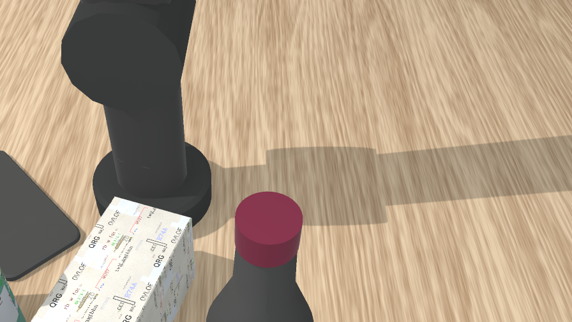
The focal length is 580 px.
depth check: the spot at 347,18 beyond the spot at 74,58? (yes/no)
yes
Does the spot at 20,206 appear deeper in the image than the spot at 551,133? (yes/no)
no
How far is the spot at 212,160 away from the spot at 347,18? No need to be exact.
Just about 33cm.
